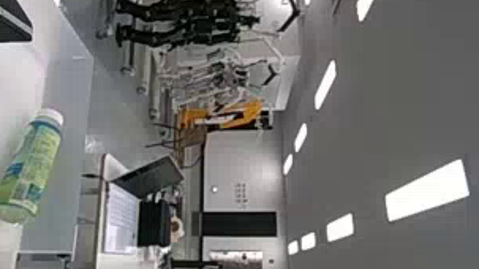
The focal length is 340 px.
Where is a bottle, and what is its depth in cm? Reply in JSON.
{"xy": [29, 166], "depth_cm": 45.4}
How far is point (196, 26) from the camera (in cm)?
313.6
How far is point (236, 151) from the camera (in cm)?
755.8
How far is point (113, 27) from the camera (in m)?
3.140
